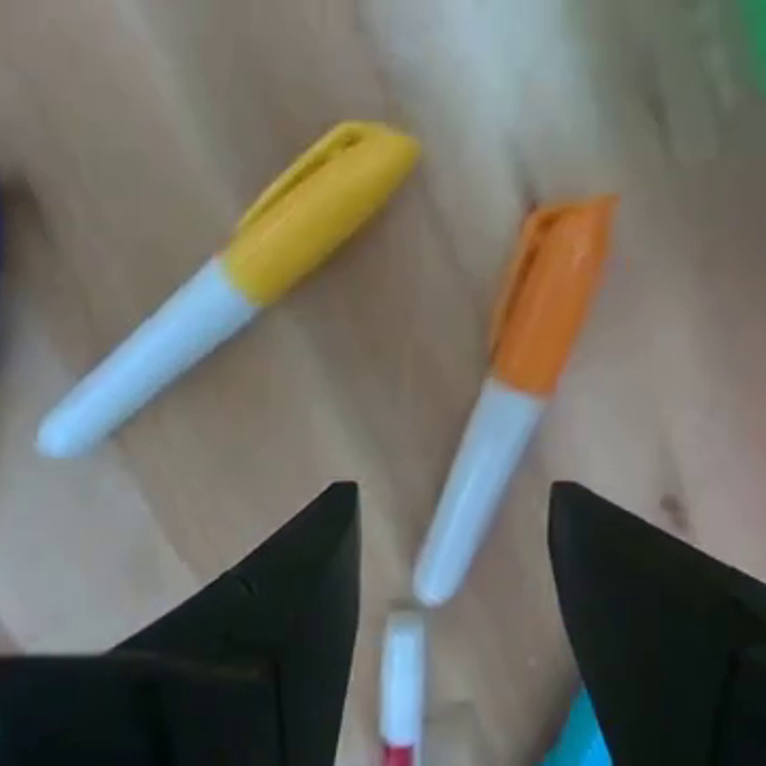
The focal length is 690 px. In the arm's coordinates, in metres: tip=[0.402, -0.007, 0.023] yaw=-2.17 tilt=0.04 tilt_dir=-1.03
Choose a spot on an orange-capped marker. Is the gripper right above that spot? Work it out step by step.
Orange-capped marker: pixel (509, 388)
Spot straight below the gripper: (438, 426)
Gap right in the picture ≈ 0.012 m
Gap up in the picture ≈ 0.011 m
Picture right, in the arm's axes = (cos(yaw), sin(yaw)) = (cos(-2.17), sin(-2.17)) = (-0.564, -0.826)
Picture up, in the arm's axes = (-sin(yaw), cos(yaw)) = (0.826, -0.564)
Move = gap right * picture right + gap up * picture up = 0.012 * (-0.564, -0.826) + 0.011 * (0.826, -0.564) = (0.002, -0.016) m
Target = tip + move = (0.402, -0.007) + (0.002, -0.016) = (0.404, -0.023) m
Length of the move = sqrt(0.002^2 + (-0.016)^2) = 0.016 m
Lined up (within 0.02 m)? 0.016 < 0.02, so yes
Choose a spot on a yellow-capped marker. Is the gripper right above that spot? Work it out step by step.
Yellow-capped marker: pixel (232, 281)
Spot straight below the gripper: (438, 426)
Gap right in the picture ≈ -0.037 m
Gap up in the picture ≈ 0.031 m
Picture right, in the arm's axes = (cos(yaw), sin(yaw)) = (cos(-2.17), sin(-2.17)) = (-0.564, -0.826)
Picture up, in the arm's axes = (-sin(yaw), cos(yaw)) = (0.826, -0.564)
Move = gap right * picture right + gap up * picture up = -0.037 * (-0.564, -0.826) + 0.031 * (0.826, -0.564) = (0.046, 0.013) m
Target = tip + move = (0.402, -0.007) + (0.046, 0.013) = (0.448, 0.006) m
Length of the move = sqrt(0.046^2 + 0.013^2) = 0.048 m
Lined up (within 0.02 m)? 0.048 >= 0.02, so no
